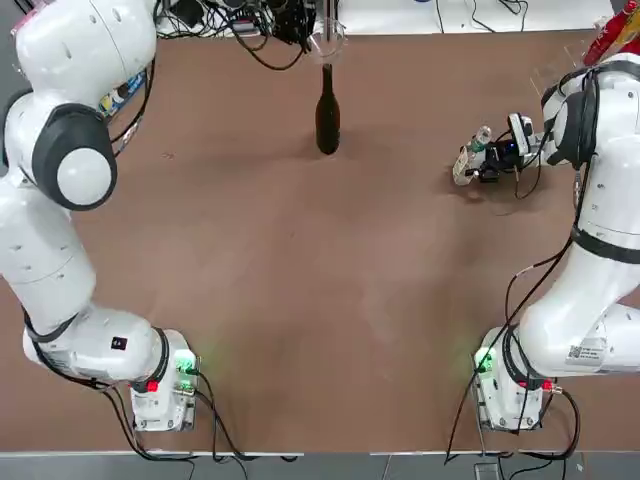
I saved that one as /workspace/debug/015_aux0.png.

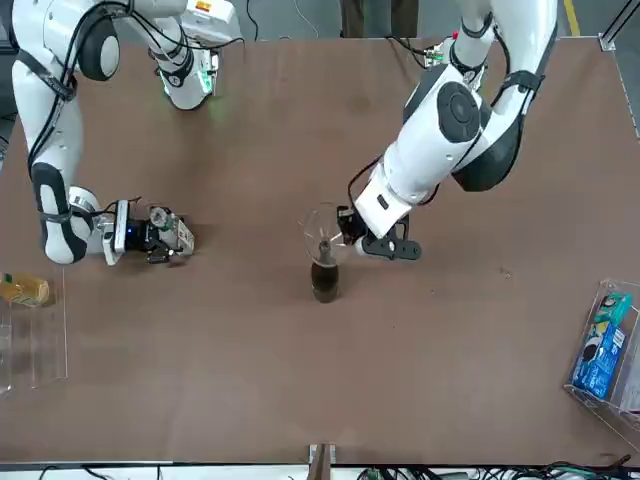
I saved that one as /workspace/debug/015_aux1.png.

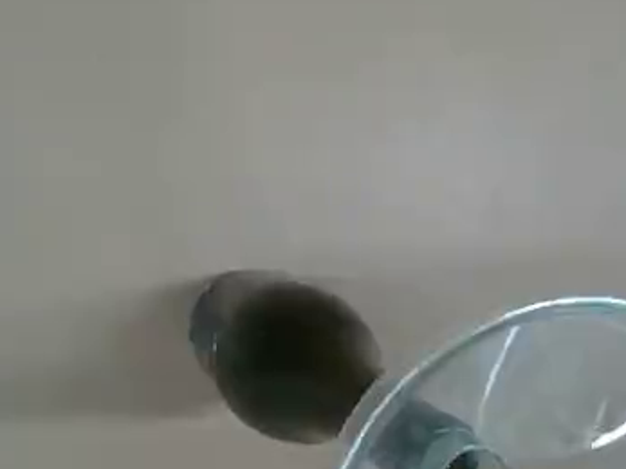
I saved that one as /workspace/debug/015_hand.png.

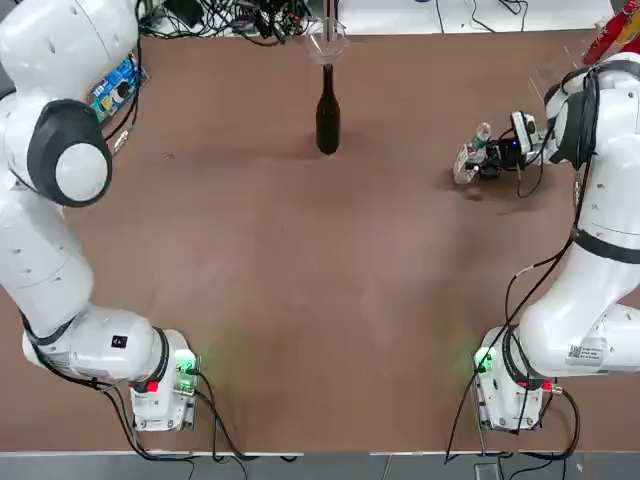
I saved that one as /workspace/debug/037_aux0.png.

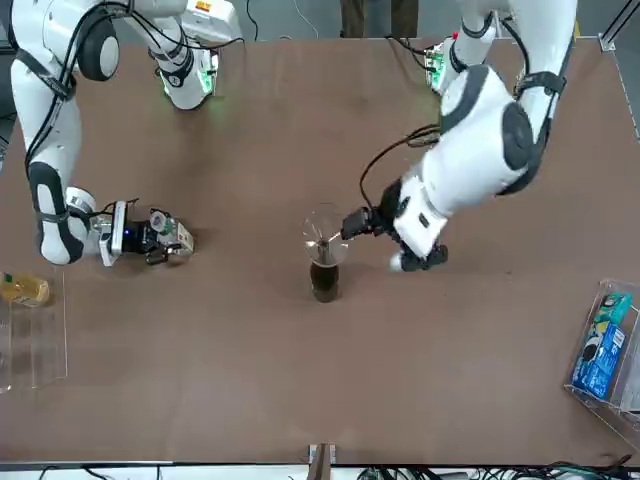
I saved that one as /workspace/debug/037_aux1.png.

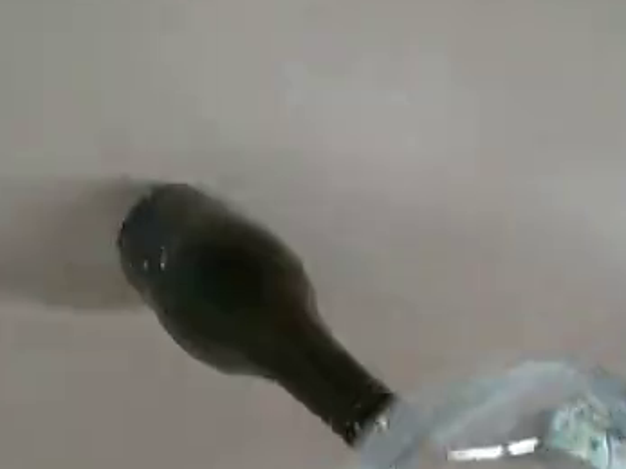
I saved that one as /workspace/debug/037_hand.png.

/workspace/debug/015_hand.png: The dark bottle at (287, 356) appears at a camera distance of 13.0 inches.
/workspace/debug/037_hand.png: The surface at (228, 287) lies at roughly 14.5 inches from the camera.
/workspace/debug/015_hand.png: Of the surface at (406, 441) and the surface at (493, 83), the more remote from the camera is the surface at (493, 83).
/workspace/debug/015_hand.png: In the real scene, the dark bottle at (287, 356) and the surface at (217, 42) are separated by 9.8 inches, point to point.
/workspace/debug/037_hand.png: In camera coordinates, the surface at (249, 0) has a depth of 19.8 inches.
